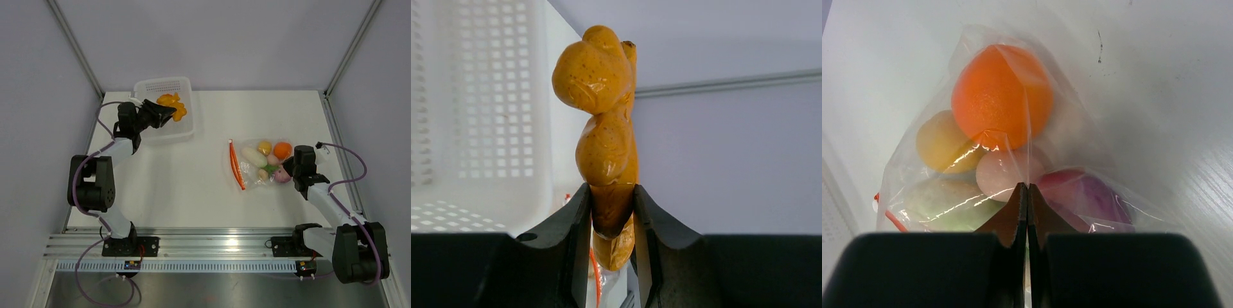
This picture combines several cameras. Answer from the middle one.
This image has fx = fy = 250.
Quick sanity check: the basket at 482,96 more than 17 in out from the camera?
No
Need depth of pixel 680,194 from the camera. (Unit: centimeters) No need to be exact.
The camera is 87 cm from pixel 680,194.
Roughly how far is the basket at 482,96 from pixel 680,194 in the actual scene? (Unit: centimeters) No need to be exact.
Best guess: 74 cm.
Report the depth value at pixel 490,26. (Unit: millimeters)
About 235 mm.
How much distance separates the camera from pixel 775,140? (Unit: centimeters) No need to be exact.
78 cm.
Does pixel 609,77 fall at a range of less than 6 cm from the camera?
No
